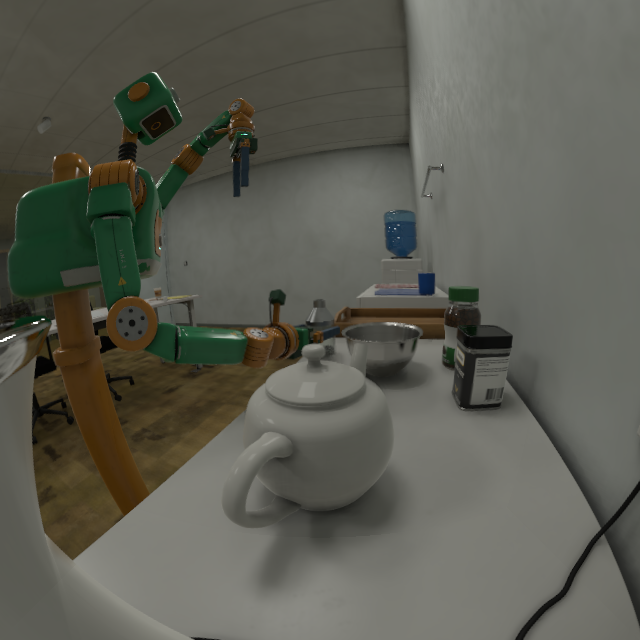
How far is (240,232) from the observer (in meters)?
4.224

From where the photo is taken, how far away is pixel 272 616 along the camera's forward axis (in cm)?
10.7

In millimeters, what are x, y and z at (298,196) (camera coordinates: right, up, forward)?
(-320, 1837, 3835)

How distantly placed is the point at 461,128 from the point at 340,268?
3.245 metres

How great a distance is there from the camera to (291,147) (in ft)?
11.103

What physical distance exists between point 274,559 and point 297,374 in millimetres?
158

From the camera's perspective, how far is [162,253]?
4633mm

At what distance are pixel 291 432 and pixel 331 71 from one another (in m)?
2.686

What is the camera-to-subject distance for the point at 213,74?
1.547 meters

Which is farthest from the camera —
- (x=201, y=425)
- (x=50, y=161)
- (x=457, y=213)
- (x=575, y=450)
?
(x=50, y=161)

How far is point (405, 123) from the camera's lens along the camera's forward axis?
2.642 m

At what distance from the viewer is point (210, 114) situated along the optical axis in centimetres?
220.0

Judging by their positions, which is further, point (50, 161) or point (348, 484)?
point (50, 161)

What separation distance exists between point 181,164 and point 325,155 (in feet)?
11.905

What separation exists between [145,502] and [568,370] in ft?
1.678

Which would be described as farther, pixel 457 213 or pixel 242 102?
pixel 457 213

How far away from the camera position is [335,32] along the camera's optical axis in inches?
47.15

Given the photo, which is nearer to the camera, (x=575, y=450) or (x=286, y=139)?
(x=575, y=450)

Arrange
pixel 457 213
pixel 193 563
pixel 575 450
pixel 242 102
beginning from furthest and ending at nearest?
pixel 457 213
pixel 242 102
pixel 575 450
pixel 193 563

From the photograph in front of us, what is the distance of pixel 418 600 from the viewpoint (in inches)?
4.38

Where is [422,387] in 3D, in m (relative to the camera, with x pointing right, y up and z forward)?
(0.181, -0.119, 0.457)

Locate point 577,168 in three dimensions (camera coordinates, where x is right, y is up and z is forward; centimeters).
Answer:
(29.8, 17.5, 18.6)

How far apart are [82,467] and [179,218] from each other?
468.0 cm
